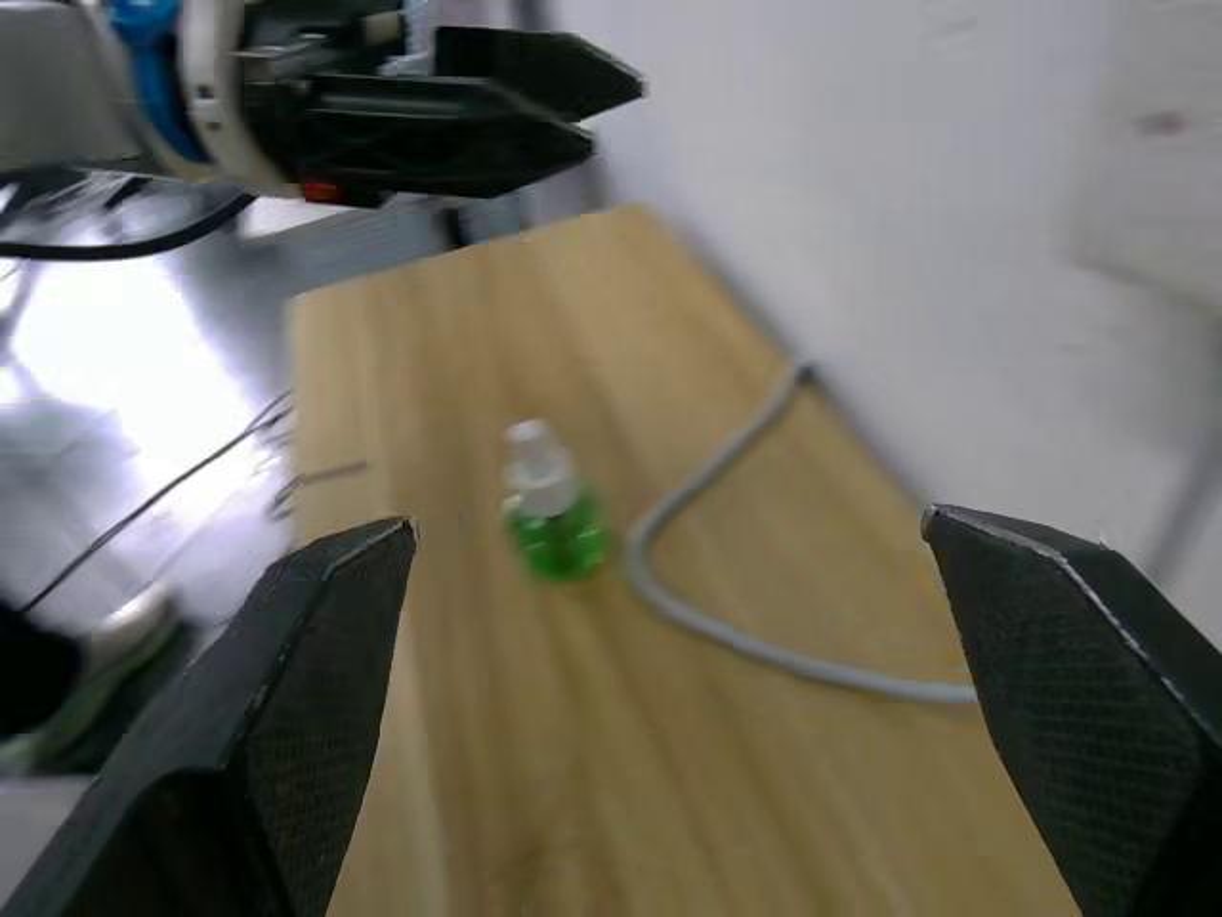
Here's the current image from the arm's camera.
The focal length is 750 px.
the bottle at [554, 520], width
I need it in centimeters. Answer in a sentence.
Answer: For the bottle at [554, 520], the width is 3.8 centimeters.
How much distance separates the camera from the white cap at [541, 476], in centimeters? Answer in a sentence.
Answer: In camera coordinates, the white cap at [541, 476] has a depth of 30.4 centimeters.
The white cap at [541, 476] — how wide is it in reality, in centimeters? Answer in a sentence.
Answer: The true width of the white cap at [541, 476] is 2.7 centimeters.
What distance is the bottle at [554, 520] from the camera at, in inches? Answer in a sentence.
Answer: The camera is separated from the bottle at [554, 520] by 12.5 inches.
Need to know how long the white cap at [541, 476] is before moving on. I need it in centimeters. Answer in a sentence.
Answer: The real-world length of the white cap at [541, 476] comes to approximately 4.0 centimeters.
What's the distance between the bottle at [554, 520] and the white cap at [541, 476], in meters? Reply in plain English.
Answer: Straight-line distance, the bottle at [554, 520] to the white cap at [541, 476]: 0.025 meters.
